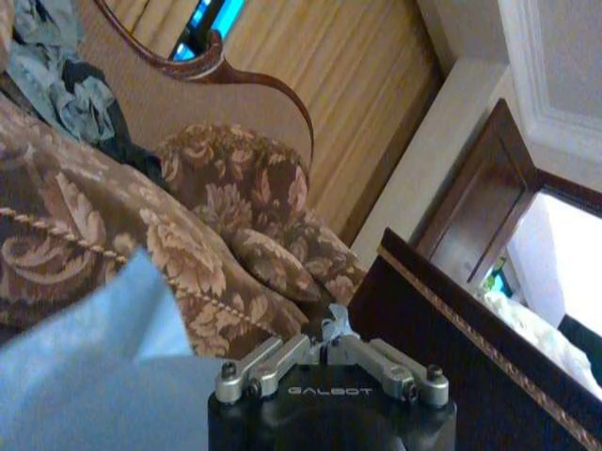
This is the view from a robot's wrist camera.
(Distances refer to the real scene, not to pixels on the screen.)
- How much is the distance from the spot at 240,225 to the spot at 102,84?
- 27.0 in.
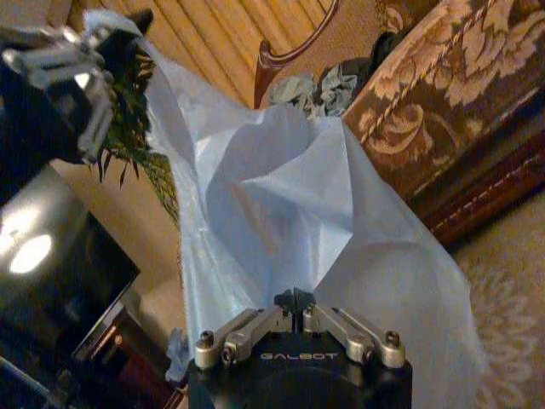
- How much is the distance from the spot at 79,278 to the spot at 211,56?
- 62.9 in.
